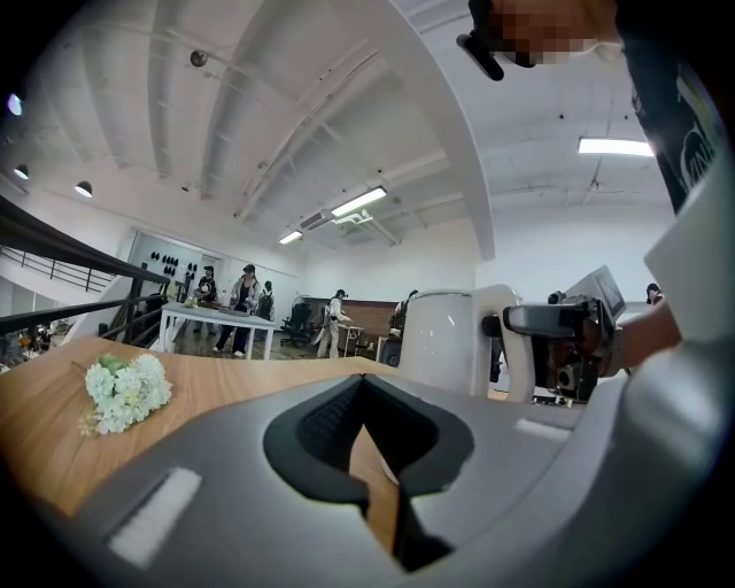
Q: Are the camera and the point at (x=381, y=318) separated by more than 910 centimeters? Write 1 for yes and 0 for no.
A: 0
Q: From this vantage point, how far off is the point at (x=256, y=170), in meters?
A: approximately 2.876 meters
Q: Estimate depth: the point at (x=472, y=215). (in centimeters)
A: approximately 163.6 centimeters
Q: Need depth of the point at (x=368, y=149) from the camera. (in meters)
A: approximately 2.371 meters
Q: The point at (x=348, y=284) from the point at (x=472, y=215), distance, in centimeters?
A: approximately 371.3 centimeters
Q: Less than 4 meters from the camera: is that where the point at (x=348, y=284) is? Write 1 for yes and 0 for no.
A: 0
